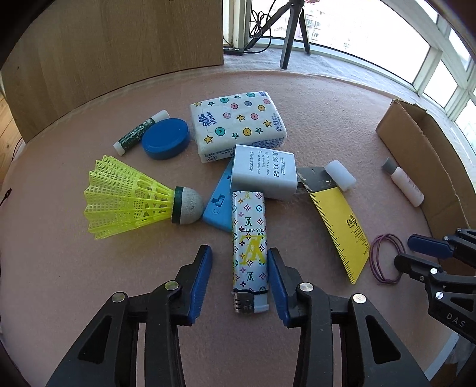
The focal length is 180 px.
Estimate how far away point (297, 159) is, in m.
0.167
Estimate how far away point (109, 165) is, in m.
0.098
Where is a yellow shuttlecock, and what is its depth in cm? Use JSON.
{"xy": [124, 200], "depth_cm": 9.7}
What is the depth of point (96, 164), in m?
0.088
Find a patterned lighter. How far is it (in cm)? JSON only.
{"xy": [250, 265], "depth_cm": 10.9}
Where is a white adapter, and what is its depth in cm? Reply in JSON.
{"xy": [260, 170], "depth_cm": 12.5}
